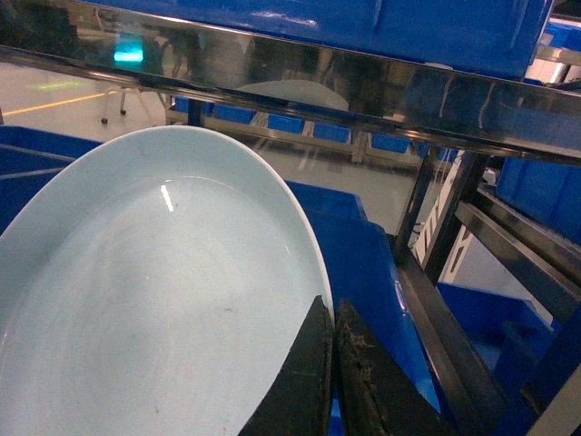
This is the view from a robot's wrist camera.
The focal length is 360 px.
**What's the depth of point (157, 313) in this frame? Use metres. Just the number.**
0.146

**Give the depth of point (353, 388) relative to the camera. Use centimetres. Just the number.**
7.5

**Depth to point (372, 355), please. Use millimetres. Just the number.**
75

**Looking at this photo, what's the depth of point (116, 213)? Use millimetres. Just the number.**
165

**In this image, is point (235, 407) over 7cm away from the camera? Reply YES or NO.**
YES

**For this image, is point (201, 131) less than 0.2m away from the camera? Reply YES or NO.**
YES

